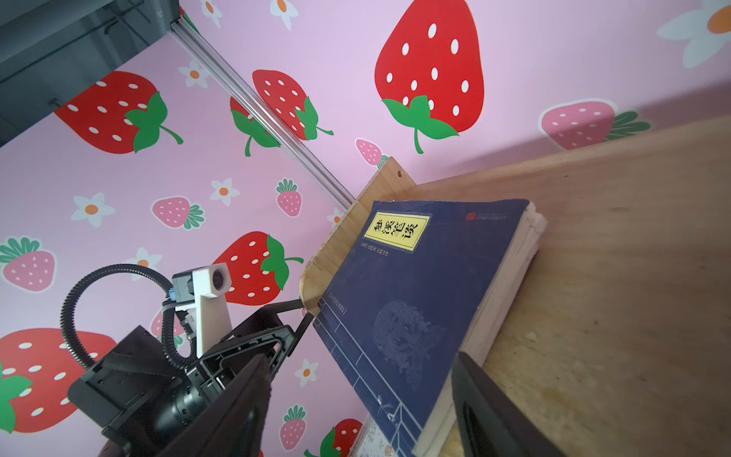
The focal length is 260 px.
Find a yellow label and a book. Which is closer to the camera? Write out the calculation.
Yellow label: at (397, 230), depth ≈ 23.0 cm
Book: at (417, 299), depth ≈ 16.8 cm
Depths: 16.8 < 23.0
Closer to the camera: book
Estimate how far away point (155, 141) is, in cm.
56.2
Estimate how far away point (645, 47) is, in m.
0.22
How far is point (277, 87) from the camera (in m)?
0.58
